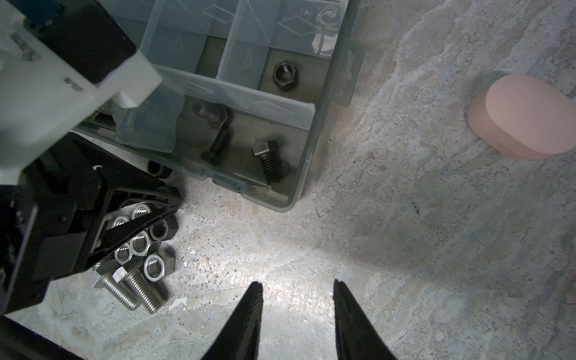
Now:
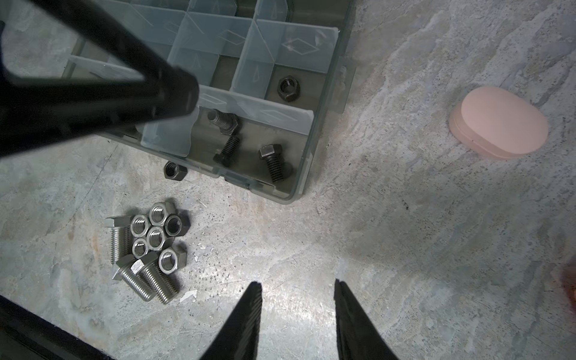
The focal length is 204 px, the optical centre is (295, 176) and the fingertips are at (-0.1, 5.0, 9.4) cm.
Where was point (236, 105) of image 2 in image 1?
[225, 95]
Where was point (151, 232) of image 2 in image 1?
[134, 235]
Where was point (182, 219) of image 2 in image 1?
[169, 221]
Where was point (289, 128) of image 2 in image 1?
[286, 122]
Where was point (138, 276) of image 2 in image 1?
[122, 283]
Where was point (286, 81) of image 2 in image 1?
[282, 67]
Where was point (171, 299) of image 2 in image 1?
[159, 307]
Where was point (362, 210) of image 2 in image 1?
[368, 213]
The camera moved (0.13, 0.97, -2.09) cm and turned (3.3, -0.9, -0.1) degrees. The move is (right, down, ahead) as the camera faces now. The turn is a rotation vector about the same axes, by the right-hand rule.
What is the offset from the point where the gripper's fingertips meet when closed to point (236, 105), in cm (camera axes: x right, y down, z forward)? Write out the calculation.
Match in image 1: (225, 95)
Lens distortion: small
Without the rotation = (225, 95) rotated by (-3.3, 0.9, 0.1) degrees = (230, 109)
Shift in x = 230 − 236 = -6 px, too small to triangulate
Depth by eye ≈ 18.6 cm
Right of the camera ≈ -5.4 cm
Down from the camera ≈ -6.1 cm
From the fingertips = (right, down, depth) − fingertips = (-5.4, -6.1, 18.6) − (-0.1, 5.0, 9.4) = (-5.3, -11.1, 9.2) cm
Between the fingers? no
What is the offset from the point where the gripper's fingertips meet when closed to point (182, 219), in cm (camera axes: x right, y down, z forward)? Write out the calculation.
Match in image 1: (169, 221)
Lens distortion: small
Without the rotation = (169, 221) rotated by (-3.3, 0.9, 0.1) degrees = (172, 233)
Shift in y = 233 − 219 = 14 px
Pixels from centre = 233 − 176 = 57 px
Depth = (focal length × move down − pixels from centre × move ahead) / shift = (204 × 0.97 − 57 × (-2.09)) / 14 = (197.88 − (-119.13)) / 14 = 317.01 / 14 = 22.6 cm
Right of the camera ≈ -12.6 cm
Down from the camera ≈ 4.5 cm
From the fingertips = (right, down, depth) − fingertips = (-12.6, 4.5, 22.6) − (-0.1, 5.0, 9.4) = (-12.5, -0.5, 13.2) cm
Between the fingers? no
